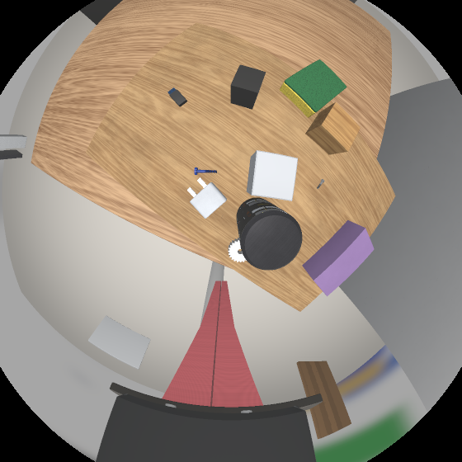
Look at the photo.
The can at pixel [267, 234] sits 0.071 m from the gripper's fingertips.
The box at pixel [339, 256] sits 0.208 m from the gripper's fingertips.
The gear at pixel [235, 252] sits 0.115 m from the gripper's fingertips.
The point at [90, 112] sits 0.435 m from the gripper's fingertips.
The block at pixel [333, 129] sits 0.259 m from the gripper's fingertips.
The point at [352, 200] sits 0.295 m from the gripper's fingertips.
